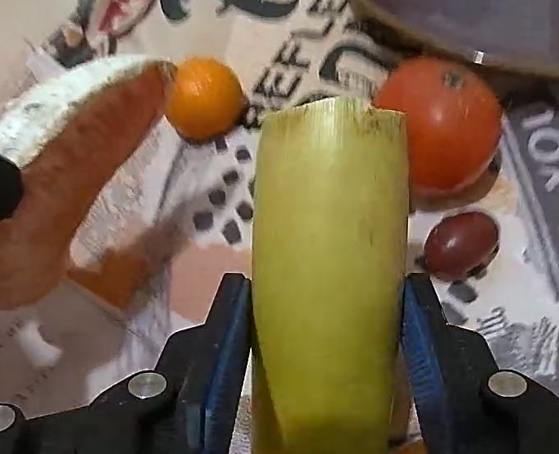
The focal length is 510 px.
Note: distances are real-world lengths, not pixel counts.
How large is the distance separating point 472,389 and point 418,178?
0.100 m

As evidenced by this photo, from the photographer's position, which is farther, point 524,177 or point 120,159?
point 524,177

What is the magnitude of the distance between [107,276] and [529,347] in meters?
0.160

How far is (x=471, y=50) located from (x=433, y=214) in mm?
65

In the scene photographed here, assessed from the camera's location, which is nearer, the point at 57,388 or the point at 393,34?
the point at 57,388

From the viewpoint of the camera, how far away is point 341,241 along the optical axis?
0.324 ft

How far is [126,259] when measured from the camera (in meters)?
0.202

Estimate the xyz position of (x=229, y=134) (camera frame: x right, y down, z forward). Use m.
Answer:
(-0.023, -0.041, 0.223)

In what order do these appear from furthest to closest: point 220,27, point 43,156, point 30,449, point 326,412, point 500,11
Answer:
point 220,27 → point 500,11 → point 43,156 → point 326,412 → point 30,449

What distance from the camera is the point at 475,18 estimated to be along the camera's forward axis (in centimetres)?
20.8

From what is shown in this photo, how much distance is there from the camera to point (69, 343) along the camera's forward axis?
0.188 metres

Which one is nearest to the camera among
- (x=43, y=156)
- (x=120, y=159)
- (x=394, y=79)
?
(x=43, y=156)

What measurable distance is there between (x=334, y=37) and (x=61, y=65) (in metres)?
0.179

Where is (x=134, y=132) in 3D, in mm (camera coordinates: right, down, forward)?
(-44, -27, 146)

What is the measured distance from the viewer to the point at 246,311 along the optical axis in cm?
10.9

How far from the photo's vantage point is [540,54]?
18.3 centimetres

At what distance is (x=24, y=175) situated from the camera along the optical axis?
4.84 inches

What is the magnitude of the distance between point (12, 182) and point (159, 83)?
53mm

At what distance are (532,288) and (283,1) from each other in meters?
0.196

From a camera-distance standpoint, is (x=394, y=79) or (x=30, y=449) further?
(x=394, y=79)

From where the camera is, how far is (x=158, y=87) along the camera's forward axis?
0.477 ft

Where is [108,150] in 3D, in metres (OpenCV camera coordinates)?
(-0.050, -0.021, 0.141)

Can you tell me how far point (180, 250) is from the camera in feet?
0.654
